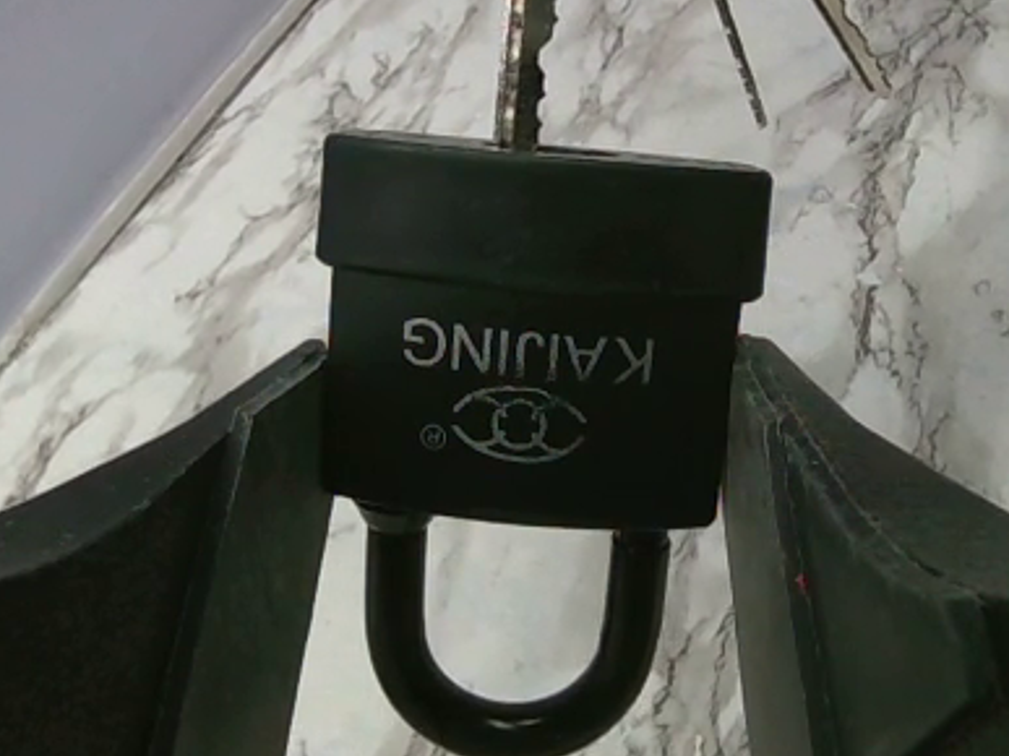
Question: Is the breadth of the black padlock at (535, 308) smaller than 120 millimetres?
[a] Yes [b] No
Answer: [a]

